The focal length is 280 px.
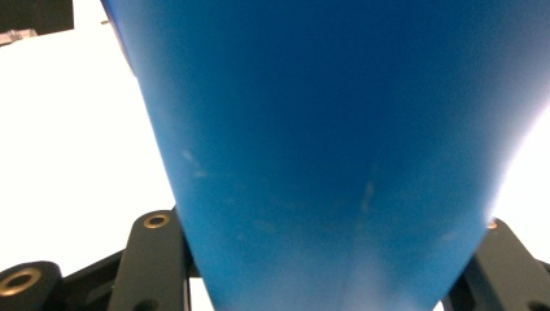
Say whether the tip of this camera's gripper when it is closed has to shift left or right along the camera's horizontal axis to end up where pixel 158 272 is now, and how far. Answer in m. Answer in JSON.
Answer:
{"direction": "left", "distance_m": 0.034}

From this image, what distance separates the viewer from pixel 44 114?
10.14 inches

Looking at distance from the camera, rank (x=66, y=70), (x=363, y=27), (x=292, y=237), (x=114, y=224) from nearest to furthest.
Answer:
(x=363, y=27), (x=292, y=237), (x=114, y=224), (x=66, y=70)

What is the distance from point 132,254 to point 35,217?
0.156m

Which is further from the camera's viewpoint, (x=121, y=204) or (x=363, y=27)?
(x=121, y=204)

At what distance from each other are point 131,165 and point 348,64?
20.3cm

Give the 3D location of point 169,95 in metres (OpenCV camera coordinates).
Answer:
(-0.016, -0.009, 0.042)

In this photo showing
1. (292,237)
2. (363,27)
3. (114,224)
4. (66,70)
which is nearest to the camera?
(363,27)

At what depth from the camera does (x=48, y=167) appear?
0.673 feet

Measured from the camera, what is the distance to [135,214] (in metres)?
0.171

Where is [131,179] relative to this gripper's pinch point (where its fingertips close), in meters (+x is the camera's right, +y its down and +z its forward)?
(-0.107, 0.010, 0.081)

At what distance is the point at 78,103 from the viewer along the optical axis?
0.270 metres

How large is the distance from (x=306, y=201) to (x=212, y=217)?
20mm

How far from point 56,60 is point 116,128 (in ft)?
0.667

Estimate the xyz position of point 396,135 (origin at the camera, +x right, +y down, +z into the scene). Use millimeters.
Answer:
(17, -3, 40)

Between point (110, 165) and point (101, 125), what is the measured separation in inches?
2.30

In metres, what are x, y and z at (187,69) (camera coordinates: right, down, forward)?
(-0.012, -0.012, 0.038)

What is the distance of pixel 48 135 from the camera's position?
234mm

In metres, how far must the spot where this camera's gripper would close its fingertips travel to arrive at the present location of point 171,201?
0.101

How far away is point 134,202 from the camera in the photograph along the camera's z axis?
17.8 cm

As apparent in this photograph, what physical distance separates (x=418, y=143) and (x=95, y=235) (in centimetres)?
18.0

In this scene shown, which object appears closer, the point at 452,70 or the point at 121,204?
the point at 452,70

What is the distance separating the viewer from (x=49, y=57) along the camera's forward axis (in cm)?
35.5

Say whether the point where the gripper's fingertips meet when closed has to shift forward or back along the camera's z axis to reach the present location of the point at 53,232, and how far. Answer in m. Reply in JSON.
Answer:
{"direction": "forward", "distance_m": 0.051}

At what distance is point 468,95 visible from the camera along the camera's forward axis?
37mm

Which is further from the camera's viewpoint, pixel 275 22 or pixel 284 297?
pixel 284 297

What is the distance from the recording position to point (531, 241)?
0.480 feet
